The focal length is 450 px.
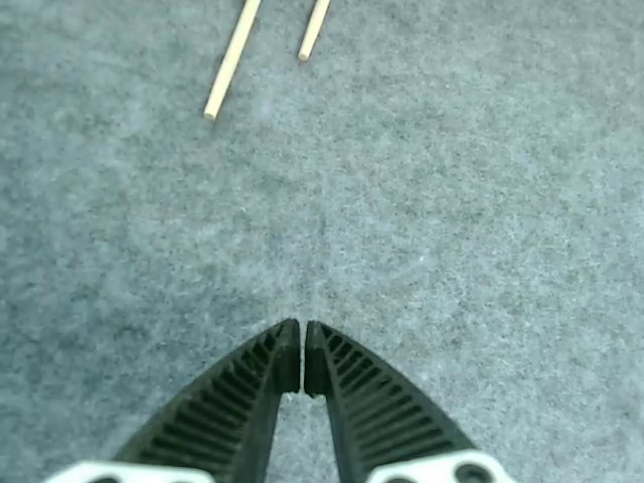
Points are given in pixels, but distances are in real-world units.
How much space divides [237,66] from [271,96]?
0.022 metres

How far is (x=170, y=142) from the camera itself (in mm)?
193

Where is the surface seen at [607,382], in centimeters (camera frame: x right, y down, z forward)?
(11.1, 5.9, 18.8)

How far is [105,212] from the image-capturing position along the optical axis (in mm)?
177

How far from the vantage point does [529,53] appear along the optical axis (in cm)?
25.4

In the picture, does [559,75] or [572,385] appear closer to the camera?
[572,385]

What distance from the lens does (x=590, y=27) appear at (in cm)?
27.4

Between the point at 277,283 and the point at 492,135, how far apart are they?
13.2cm

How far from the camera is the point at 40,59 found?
0.198 metres

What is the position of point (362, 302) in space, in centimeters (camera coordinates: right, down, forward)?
(1.0, 2.5, 18.1)

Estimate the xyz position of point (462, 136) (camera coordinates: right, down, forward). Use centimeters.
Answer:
(6.1, -5.1, 22.3)

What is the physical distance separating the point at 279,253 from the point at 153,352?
5.8cm

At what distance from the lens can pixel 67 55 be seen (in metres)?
0.202

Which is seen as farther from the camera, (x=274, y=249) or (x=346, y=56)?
(x=346, y=56)

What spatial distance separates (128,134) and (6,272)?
0.070 m

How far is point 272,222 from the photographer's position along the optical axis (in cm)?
18.7

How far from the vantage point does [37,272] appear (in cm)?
16.4

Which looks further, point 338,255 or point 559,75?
point 559,75

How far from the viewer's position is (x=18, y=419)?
0.145 metres

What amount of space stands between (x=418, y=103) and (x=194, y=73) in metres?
0.107

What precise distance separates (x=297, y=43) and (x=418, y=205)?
0.338ft
